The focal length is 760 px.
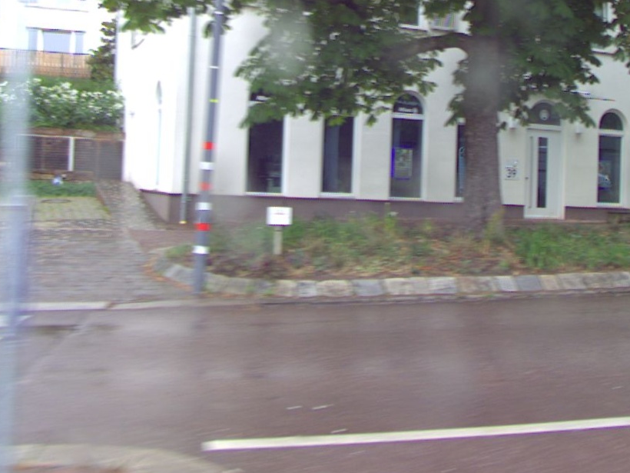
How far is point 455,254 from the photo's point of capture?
971 centimetres

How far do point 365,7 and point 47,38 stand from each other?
3158cm

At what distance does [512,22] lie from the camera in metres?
11.4

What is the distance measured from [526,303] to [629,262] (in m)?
1.46

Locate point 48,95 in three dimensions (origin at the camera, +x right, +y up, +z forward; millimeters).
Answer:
(-7889, 3971, 21902)

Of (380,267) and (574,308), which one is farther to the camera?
(574,308)

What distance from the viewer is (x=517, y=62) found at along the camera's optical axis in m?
13.1

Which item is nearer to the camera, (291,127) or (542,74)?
(542,74)

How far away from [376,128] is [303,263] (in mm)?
8771

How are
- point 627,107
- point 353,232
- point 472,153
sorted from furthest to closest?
point 627,107
point 472,153
point 353,232

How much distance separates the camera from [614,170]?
784 inches

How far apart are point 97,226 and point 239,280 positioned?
582 centimetres

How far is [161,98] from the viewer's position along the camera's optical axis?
16.2m

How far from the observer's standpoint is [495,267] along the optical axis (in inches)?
368

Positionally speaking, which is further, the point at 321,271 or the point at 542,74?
the point at 542,74

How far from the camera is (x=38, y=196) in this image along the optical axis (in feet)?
59.1

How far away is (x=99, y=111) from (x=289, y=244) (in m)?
15.1

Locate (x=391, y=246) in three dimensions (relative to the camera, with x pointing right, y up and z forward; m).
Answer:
(0.96, -0.11, 9.71)

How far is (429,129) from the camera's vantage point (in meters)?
17.7

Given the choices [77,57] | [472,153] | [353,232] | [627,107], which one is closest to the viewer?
[353,232]

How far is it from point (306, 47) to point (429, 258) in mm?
3895

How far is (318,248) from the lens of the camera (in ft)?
31.7

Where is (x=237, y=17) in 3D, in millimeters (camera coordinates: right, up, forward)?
(-1665, 4477, 15746)
